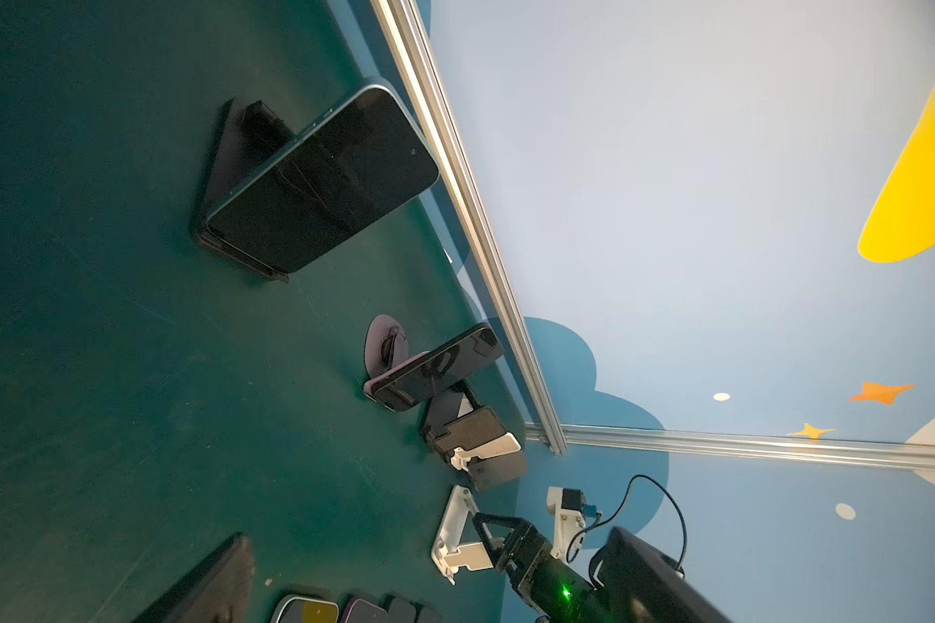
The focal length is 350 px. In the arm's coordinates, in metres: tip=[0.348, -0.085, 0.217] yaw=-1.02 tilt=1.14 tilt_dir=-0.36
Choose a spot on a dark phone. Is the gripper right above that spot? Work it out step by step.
Dark phone: pixel (413, 383)
Spot straight below the gripper: (109, 469)
Error right in the image: about 0.229 m
Error up in the image: about 0.046 m
Image right, in the arm's axes = (cos(yaw), sin(yaw)) = (cos(-1.02), sin(-1.02)) = (0.523, -0.852)
Image up, in the arm's axes = (-sin(yaw), cos(yaw)) = (0.852, 0.523)
Move = error right * image right + error up * image up = 0.229 * (0.523, -0.852) + 0.046 * (0.852, 0.523) = (0.159, -0.171) m
Goal = tip + move = (0.348, -0.085) + (0.159, -0.171) = (0.507, -0.256) m
Distance to move = sqrt(0.159^2 + (-0.171)^2) = 0.233 m
Lined up (within 0.02 m)? 0.233 >= 0.02, so no
